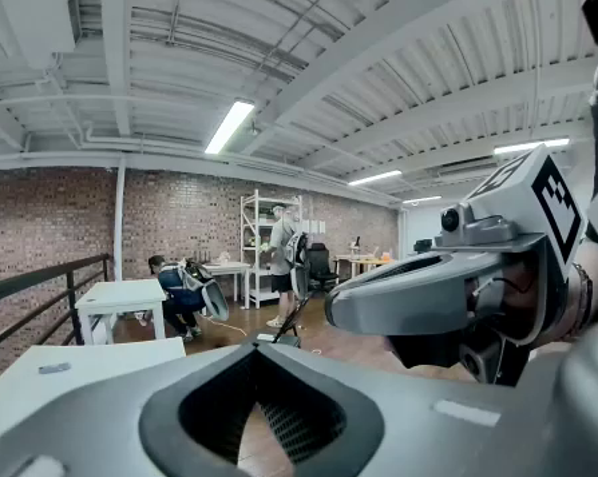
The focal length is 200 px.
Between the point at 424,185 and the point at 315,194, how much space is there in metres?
2.852

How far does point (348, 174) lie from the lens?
4.976 m

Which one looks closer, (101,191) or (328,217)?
(101,191)

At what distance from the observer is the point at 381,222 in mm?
5709

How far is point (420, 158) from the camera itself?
12.417 ft

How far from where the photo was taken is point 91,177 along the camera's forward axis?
198.0cm

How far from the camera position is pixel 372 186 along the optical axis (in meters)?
5.064

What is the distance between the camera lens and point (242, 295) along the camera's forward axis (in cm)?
352.9

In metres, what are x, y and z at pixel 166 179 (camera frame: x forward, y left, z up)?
(2.765, 2.116, 1.001)

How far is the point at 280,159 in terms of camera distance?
416.9 centimetres

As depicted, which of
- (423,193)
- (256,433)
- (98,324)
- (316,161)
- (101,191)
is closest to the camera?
(256,433)

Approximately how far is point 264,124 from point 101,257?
9.148 feet

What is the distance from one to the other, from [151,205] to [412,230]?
5.928 meters

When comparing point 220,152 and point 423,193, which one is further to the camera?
point 423,193

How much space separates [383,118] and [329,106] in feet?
2.957

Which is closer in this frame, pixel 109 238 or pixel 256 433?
pixel 256 433

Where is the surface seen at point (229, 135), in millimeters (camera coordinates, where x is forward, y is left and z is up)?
(2113, 771, 1220)

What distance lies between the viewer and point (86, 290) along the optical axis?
1.851 meters

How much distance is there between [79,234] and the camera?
186.1 centimetres

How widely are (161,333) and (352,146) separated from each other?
3.691 metres

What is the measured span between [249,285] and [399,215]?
484.7 cm

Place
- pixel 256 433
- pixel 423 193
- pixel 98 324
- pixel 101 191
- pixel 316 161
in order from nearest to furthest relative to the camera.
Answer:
pixel 256 433 → pixel 98 324 → pixel 101 191 → pixel 316 161 → pixel 423 193

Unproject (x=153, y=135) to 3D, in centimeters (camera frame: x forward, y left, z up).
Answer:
(255.8, 230.5, 175.5)
